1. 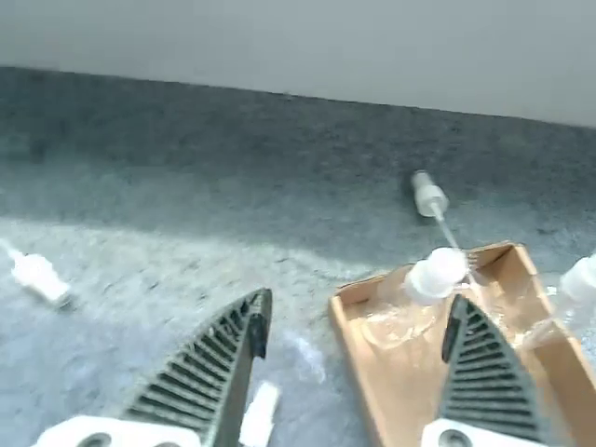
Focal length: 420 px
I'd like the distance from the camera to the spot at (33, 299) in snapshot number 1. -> 12.6 in or so.
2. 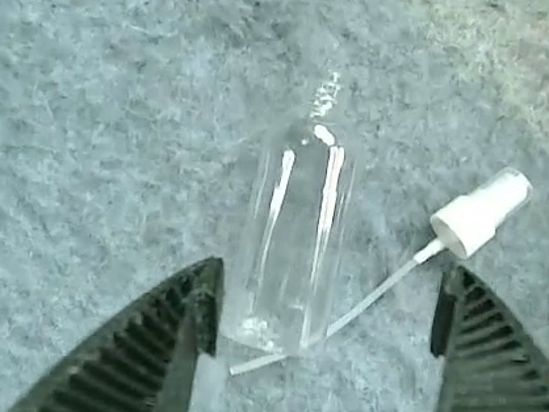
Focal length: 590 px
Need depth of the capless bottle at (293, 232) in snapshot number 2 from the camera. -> It's 10.1 in away.
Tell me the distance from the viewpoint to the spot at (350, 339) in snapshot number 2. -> Roughly 10.1 in.
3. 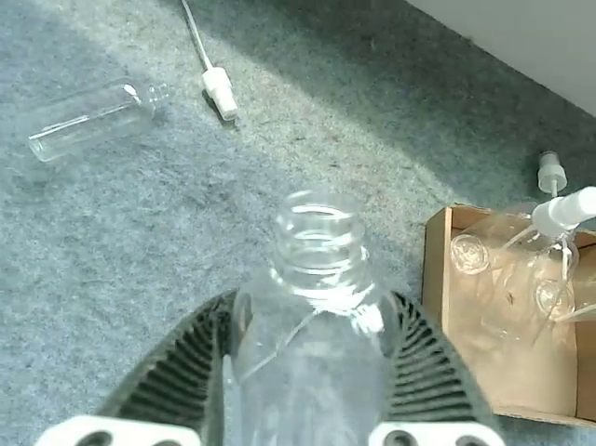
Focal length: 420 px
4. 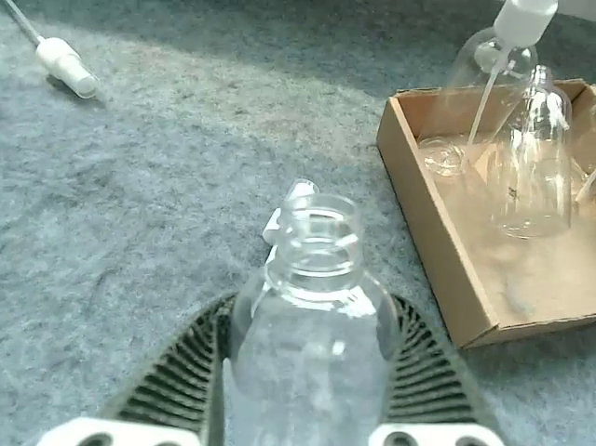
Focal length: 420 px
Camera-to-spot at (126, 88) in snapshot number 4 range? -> 11.7 in, roughly.
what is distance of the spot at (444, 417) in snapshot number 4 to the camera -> I'd say 3.3 in.
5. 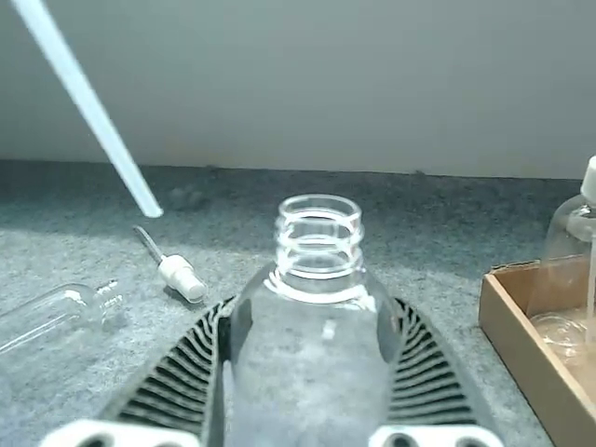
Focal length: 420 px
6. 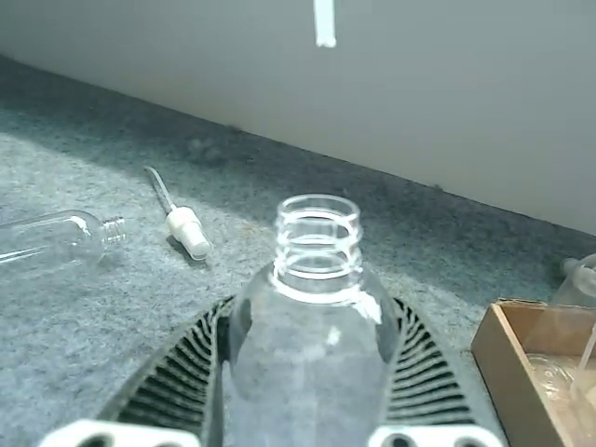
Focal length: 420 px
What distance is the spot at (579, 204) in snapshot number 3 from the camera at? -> The depth is 9.9 in.
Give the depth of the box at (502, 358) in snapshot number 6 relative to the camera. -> The depth is 9.7 in.
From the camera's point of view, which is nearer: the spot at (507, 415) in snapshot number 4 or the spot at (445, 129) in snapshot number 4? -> The spot at (507, 415) in snapshot number 4 is the nearer one.
